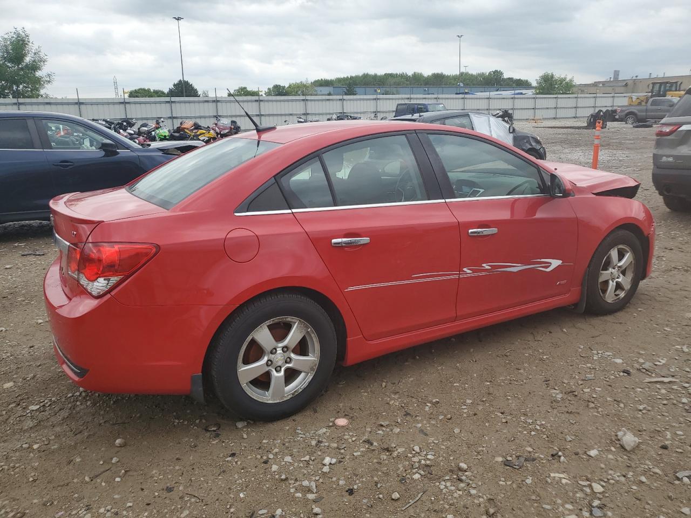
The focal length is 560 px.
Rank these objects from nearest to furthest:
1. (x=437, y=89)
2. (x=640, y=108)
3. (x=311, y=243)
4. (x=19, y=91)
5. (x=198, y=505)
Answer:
1. (x=198, y=505)
2. (x=311, y=243)
3. (x=640, y=108)
4. (x=19, y=91)
5. (x=437, y=89)

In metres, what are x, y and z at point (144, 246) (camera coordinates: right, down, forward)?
(-0.94, -0.06, 2.60)

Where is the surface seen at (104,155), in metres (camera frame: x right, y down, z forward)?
(-3.31, -1.43, 7.64)

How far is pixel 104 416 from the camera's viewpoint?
317cm

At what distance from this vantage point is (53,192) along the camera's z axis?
7316mm

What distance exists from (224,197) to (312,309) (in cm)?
74

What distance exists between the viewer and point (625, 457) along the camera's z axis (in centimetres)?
269

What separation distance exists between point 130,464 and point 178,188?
4.80 feet

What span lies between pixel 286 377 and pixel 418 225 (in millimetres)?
1160

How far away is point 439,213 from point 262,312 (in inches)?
50.6

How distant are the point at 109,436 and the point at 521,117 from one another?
160ft

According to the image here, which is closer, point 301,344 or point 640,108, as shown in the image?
point 301,344

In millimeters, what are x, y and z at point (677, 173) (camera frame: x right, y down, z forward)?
(4165, -1074, 6984)

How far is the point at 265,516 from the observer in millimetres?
2363

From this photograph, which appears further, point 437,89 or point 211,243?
point 437,89

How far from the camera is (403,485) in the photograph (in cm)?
254

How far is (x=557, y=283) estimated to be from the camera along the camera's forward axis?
4.04 m

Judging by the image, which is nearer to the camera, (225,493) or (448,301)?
(225,493)

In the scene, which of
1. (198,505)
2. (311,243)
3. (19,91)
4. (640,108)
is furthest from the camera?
(19,91)

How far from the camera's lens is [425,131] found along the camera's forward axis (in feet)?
11.6

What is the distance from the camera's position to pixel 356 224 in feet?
10.2

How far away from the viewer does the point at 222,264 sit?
107 inches

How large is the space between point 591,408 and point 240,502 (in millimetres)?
1986
